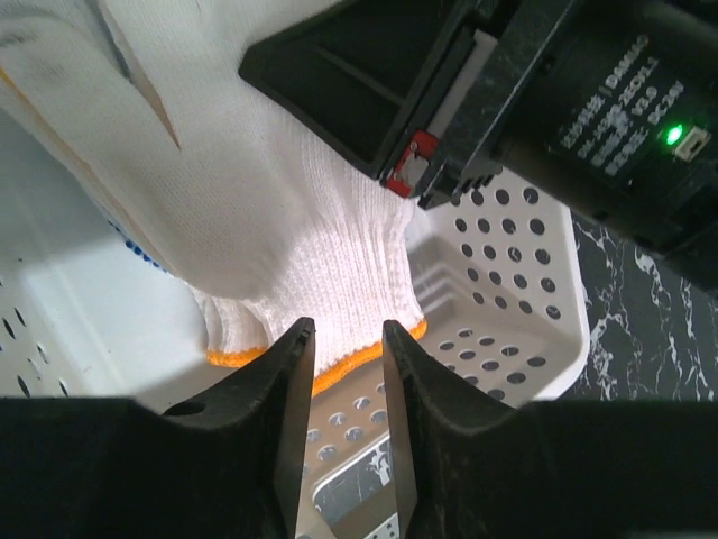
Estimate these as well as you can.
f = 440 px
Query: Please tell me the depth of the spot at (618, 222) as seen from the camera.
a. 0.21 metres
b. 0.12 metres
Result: b
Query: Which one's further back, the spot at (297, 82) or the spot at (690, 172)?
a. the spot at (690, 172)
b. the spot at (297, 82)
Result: b
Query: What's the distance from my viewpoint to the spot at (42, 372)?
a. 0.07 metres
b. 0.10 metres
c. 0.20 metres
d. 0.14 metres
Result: d
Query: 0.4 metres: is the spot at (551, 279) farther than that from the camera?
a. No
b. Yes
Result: a
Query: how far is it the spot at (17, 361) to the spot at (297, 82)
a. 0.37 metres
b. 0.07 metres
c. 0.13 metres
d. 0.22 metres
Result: c
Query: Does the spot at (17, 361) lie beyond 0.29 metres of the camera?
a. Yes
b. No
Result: b
